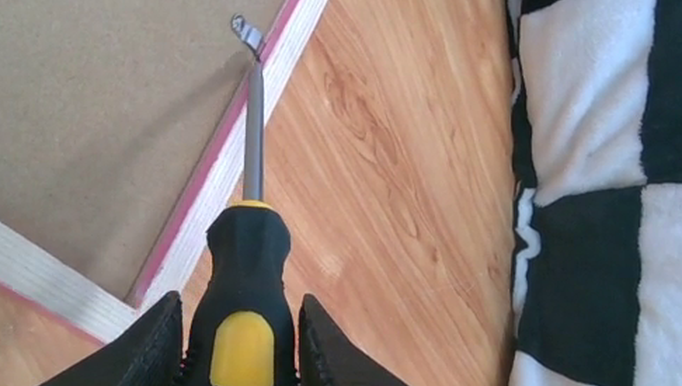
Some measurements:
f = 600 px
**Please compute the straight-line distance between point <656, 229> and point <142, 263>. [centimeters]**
35.1 centimeters

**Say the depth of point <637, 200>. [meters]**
0.437 meters

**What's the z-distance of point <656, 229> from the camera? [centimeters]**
42.6 centimeters

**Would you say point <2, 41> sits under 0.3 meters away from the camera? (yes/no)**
yes

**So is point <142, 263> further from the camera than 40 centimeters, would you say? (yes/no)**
no

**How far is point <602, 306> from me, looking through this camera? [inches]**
17.9 inches

